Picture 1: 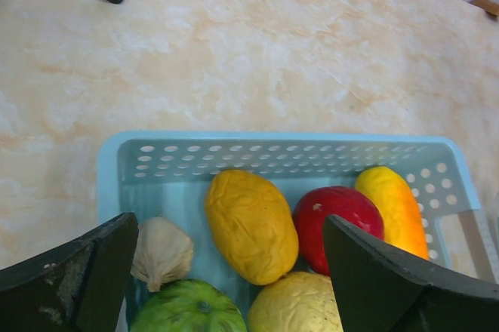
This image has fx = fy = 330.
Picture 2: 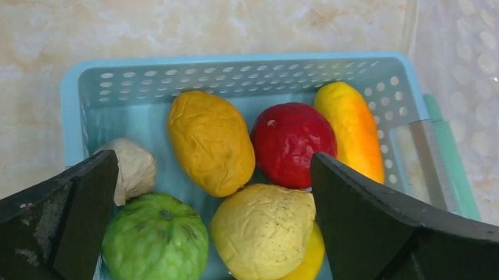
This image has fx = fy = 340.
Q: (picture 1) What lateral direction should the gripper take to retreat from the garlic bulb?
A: Right
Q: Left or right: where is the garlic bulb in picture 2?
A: Left
